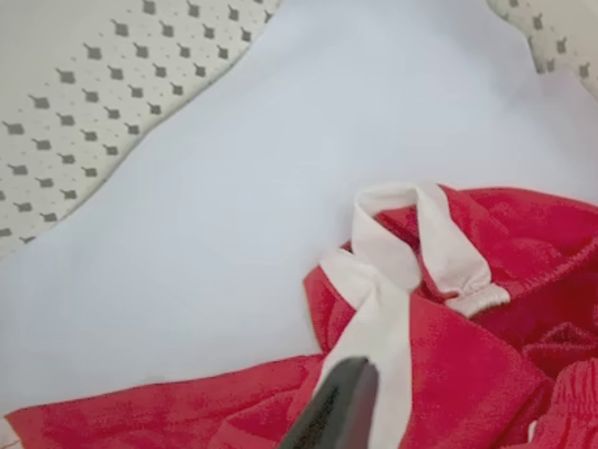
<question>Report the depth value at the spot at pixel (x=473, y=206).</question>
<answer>0.274 metres</answer>
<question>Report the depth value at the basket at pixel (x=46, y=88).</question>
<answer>0.261 metres</answer>
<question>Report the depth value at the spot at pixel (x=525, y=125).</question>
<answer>0.284 metres</answer>
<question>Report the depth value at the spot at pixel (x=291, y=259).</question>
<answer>0.300 metres</answer>
